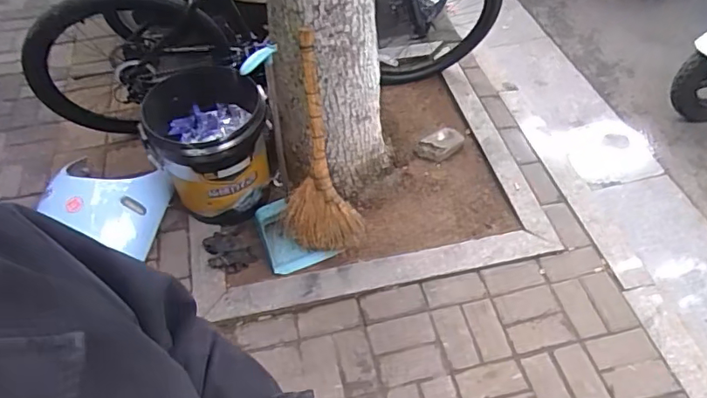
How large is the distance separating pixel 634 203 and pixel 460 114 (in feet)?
2.441

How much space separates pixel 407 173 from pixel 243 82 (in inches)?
27.04

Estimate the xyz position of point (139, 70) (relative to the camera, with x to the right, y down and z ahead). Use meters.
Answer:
(-0.724, -0.435, 1.794)

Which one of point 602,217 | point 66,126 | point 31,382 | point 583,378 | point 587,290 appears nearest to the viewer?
point 31,382

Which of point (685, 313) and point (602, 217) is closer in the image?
point (685, 313)

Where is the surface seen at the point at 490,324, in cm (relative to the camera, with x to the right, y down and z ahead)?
(41.1, 37.7, 159.8)

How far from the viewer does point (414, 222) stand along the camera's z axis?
1860mm

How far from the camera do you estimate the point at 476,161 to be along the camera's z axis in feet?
6.737

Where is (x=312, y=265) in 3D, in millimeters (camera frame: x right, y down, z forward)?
(-134, 216, 1719)

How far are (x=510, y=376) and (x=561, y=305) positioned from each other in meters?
0.303

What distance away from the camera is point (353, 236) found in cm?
169.2

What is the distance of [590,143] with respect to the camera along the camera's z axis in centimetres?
219.8

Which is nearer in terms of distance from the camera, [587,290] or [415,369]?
[415,369]

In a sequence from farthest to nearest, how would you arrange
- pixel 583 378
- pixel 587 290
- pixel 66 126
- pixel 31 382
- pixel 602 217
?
1. pixel 66 126
2. pixel 602 217
3. pixel 587 290
4. pixel 583 378
5. pixel 31 382

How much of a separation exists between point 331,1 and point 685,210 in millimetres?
1539

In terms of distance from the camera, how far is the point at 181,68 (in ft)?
5.878

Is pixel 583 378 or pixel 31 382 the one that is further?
pixel 583 378

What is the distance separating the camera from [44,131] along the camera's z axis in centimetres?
212.4

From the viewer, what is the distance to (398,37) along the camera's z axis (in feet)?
7.771

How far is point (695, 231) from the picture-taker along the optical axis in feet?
6.320

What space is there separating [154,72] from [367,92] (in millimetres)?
736

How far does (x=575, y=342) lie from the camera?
5.142ft

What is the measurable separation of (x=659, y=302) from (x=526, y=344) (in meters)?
0.458
